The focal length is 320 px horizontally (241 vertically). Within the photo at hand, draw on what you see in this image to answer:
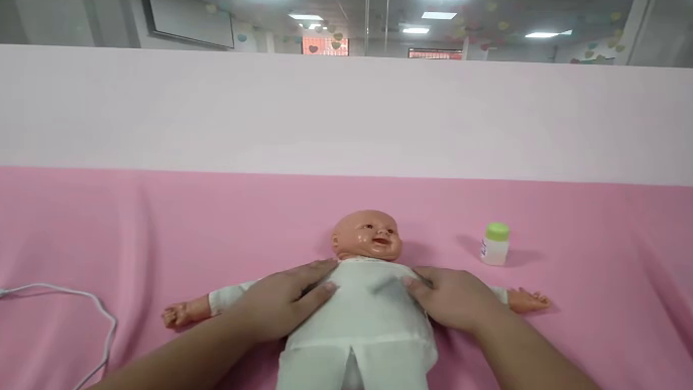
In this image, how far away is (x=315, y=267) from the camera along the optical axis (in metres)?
0.504

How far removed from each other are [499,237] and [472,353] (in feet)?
0.767

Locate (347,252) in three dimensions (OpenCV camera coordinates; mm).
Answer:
(4, 113, 523)

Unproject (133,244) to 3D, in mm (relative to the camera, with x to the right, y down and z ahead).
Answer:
(-399, 118, 700)

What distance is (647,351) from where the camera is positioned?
0.402 m

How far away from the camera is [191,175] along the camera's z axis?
3.466ft

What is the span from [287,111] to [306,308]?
78.9cm

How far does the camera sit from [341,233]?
0.541m

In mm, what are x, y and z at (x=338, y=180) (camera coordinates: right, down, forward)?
(-23, -68, 1118)

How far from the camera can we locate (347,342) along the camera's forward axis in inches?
15.12

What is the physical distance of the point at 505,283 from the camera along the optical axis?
52.2cm

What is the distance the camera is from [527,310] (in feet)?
1.524

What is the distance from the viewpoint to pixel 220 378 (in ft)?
1.261

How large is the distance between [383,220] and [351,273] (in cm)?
12.0

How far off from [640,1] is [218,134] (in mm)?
3047

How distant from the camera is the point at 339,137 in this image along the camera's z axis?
1072mm
